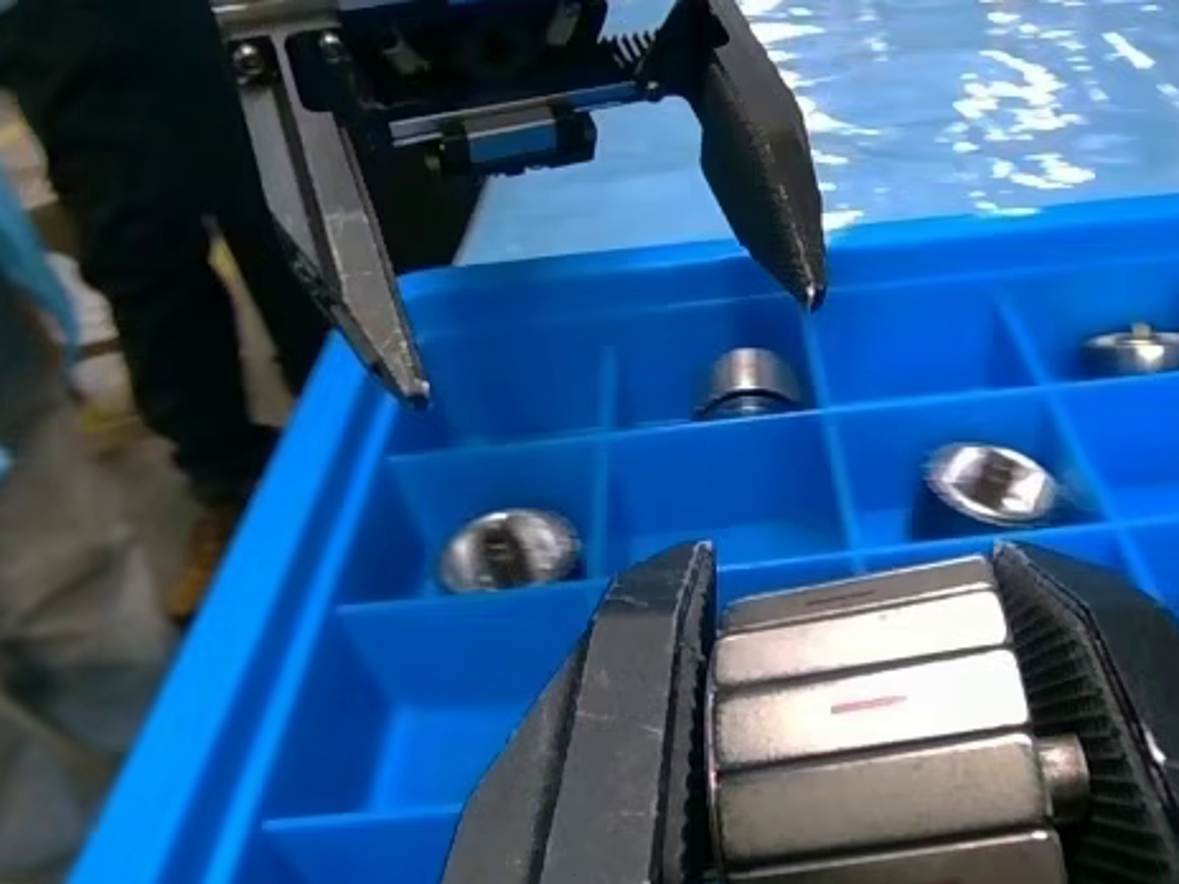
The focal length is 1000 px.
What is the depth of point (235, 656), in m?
0.18
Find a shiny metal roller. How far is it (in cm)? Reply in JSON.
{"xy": [885, 796], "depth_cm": 7.3}
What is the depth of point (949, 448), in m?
0.23
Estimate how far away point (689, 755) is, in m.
0.07
